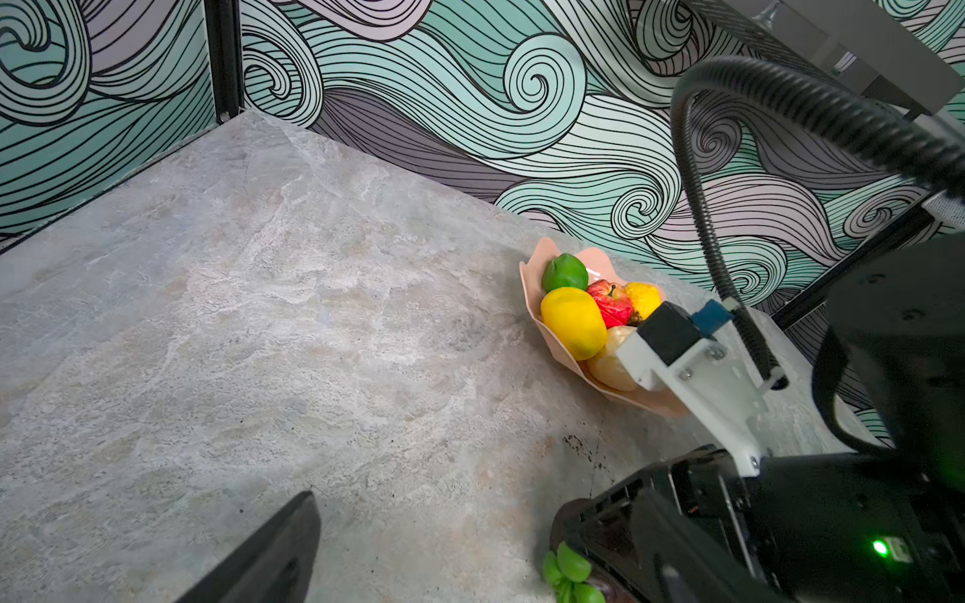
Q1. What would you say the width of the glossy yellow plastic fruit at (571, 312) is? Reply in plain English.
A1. The glossy yellow plastic fruit at (571, 312) is approximately 0.073 meters in width.

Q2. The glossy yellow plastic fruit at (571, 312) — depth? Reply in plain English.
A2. The distance from the camera to the glossy yellow plastic fruit at (571, 312) is 0.342 meters.

